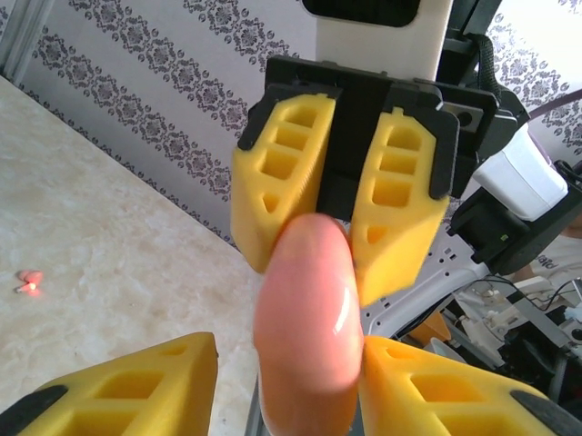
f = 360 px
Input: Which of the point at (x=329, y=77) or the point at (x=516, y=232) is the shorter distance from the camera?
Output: The point at (x=329, y=77).
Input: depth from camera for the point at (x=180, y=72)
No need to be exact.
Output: 702 millimetres.
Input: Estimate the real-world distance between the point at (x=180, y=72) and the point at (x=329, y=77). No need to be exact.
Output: 646 millimetres.
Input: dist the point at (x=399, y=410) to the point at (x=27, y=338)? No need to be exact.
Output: 427 millimetres.
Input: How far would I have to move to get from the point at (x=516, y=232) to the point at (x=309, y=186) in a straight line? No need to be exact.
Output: 394 millimetres.
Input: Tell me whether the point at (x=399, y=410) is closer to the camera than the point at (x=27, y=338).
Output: Yep.
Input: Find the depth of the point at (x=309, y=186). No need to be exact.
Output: 116 millimetres.
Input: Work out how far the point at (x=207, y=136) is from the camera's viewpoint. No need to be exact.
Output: 746 millimetres.
